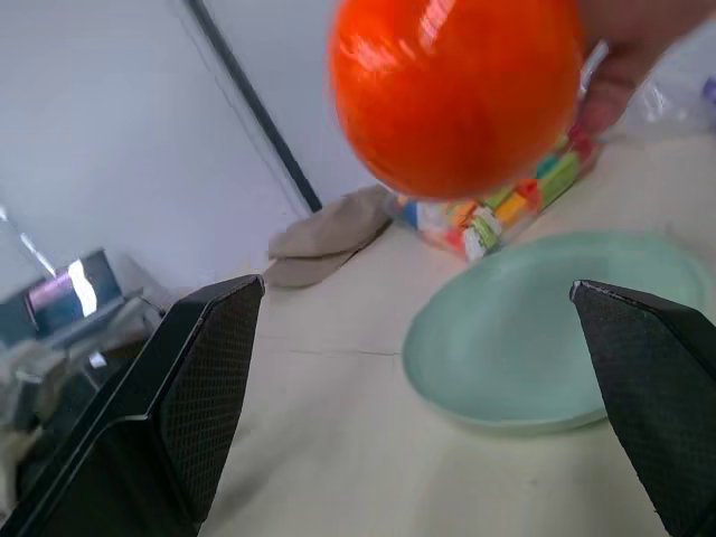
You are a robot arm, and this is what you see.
Compute the norm of the vector from the fruit near (459, 91) to the spot at (319, 341). Reply in plain English.
roughly 36.4 cm

How far into the scene is the fruit near (459, 91), counting from the camera? Reply in plain English.
It's 10.7 cm away.

At what distance from the camera does the spot at (319, 341) appear? Reply in plain English.
The camera is 44.7 cm from the spot at (319, 341).

Can you tell how far the spot at (212, 487) is from the camera? Reply in plain English.
7.1 cm from the camera.

What's the depth of the spot at (528, 476) in this frame? Reply in plain English.
Somewhere near 21.4 cm.

In this picture, how far from the camera is the spot at (694, 348)? Reply in plain English.
Somewhere near 6.6 cm.

Which one is deeper in the image, the spot at (672, 341) or the spot at (415, 319)? Reply in plain English.
The spot at (415, 319) sits farther back.

What is the distance between the spot at (528, 476) and the spot at (212, 487), measured point to point? Reply in plain English.
My estimate is 19.2 cm.

